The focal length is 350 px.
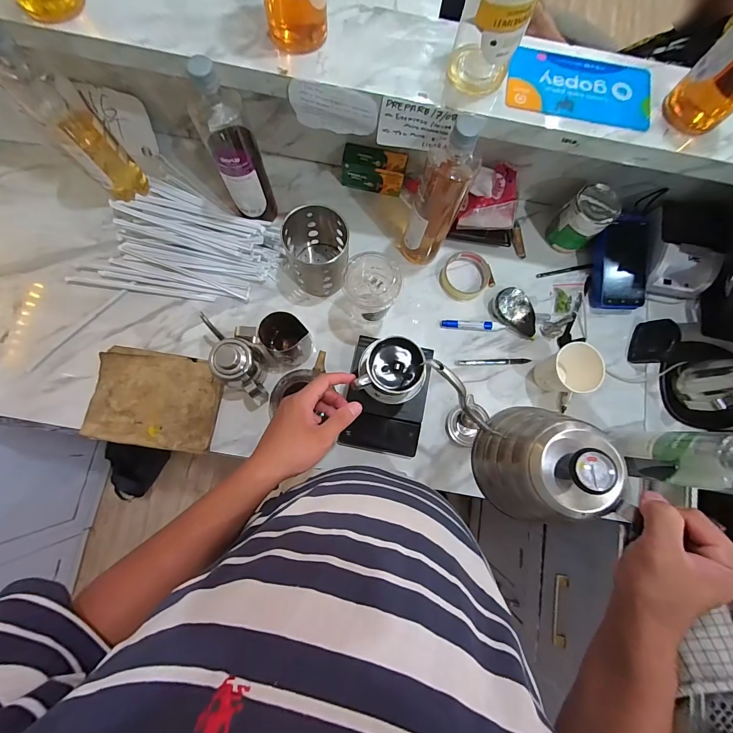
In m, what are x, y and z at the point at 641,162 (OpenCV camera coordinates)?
(0.353, -0.263, 0.451)

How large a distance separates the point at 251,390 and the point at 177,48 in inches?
17.09

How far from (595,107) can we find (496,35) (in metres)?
0.165

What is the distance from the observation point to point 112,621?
0.309m

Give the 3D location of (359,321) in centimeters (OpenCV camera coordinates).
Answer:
(-1.2, -8.0, 63.1)

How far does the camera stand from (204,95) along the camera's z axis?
1.395 ft

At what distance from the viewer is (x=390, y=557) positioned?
0.273m

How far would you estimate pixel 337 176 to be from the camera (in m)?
0.686

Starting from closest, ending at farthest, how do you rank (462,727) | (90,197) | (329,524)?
1. (462,727)
2. (329,524)
3. (90,197)

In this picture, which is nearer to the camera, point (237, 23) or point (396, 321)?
point (237, 23)

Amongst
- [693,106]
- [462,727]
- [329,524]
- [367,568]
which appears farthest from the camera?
[693,106]

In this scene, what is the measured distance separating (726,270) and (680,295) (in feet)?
0.228

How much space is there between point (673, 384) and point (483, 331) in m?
0.351

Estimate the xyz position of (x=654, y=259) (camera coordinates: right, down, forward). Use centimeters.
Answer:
(51.1, -19.0, 62.2)

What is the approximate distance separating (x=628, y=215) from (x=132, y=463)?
150.8 cm

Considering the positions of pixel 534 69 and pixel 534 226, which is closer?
pixel 534 69

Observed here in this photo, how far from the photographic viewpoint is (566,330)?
636mm

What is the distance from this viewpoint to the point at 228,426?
59.1 centimetres

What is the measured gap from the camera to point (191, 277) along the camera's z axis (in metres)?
0.629

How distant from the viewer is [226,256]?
616 millimetres

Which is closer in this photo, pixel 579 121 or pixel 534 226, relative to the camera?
pixel 579 121

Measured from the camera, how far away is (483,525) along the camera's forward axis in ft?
3.452

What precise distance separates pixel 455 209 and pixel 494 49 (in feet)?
0.598
